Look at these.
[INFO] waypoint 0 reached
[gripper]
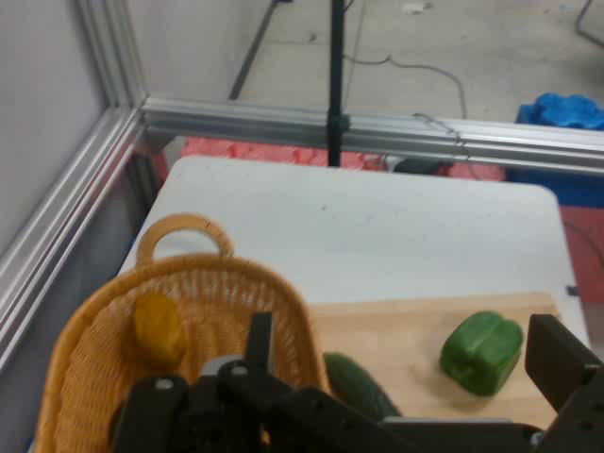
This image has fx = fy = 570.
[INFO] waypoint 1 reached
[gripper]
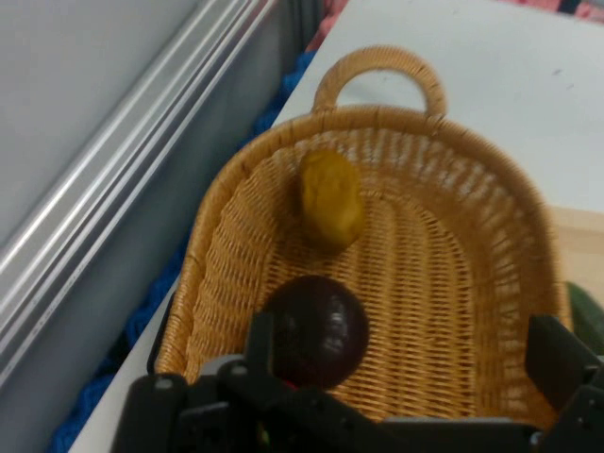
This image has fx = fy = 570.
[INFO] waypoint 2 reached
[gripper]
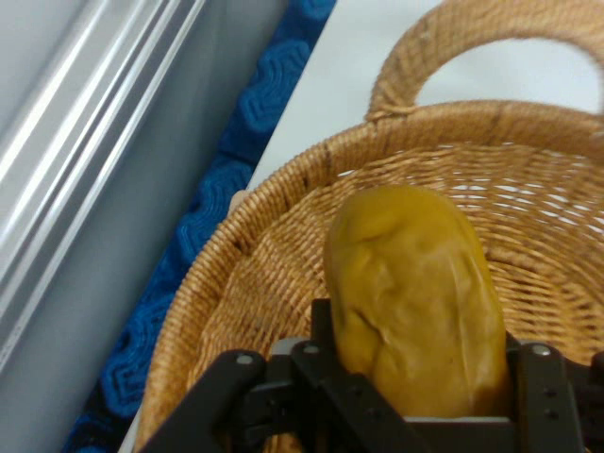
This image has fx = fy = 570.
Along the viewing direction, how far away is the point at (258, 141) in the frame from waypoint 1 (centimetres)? 46.6 cm or so.
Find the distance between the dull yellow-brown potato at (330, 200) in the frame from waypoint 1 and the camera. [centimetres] I'd say 44.7 cm.
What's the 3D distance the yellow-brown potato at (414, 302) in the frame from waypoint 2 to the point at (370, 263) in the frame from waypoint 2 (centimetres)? Straight line: 1.4 cm.
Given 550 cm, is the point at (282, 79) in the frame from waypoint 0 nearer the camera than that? Yep
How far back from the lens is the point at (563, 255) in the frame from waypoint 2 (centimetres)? It's 28.0 cm away.
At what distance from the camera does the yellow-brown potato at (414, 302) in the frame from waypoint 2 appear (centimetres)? 13.5 cm.
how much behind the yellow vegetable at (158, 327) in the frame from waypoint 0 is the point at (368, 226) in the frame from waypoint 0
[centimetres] 20.2 cm farther.
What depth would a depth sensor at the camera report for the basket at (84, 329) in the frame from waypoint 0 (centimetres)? The basket at (84, 329) in the frame from waypoint 0 sits about 59.6 cm away.
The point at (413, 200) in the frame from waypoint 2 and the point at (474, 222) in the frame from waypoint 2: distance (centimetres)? Somewhere around 14.6 cm.
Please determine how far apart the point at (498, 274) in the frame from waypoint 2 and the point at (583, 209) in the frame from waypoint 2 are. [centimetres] It's about 4.9 cm.
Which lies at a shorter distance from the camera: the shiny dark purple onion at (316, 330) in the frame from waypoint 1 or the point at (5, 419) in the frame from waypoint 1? The shiny dark purple onion at (316, 330) in the frame from waypoint 1 is in front.
